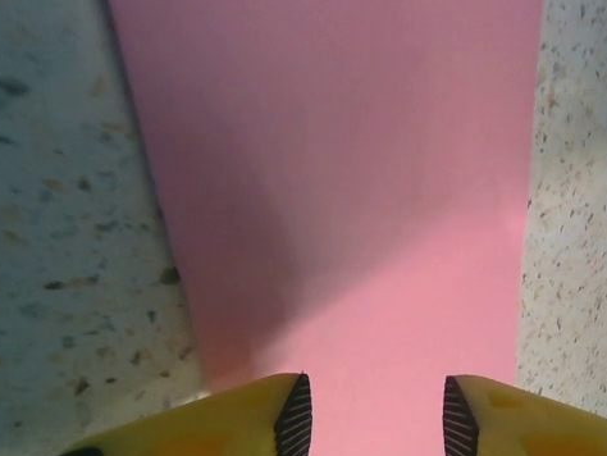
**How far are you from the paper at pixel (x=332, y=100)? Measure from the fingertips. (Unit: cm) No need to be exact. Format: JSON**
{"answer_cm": 6}

